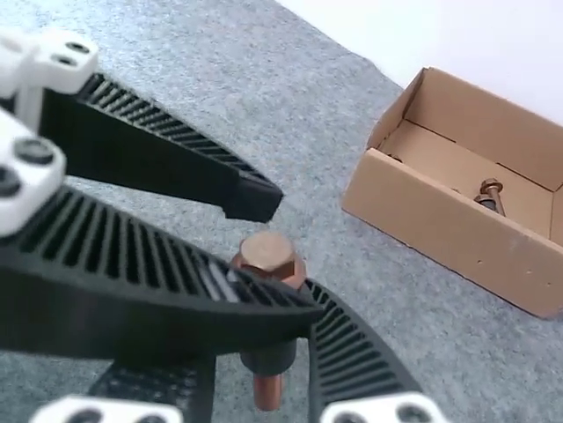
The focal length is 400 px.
In the comparison between the point at (428, 315) and the point at (144, 255), the closer to the camera is the point at (144, 255).
In this photo, of the point at (303, 87) and the point at (441, 255), the one closer to the camera is the point at (441, 255).
The point at (431, 347) has a depth from the camera of 282 millimeters.
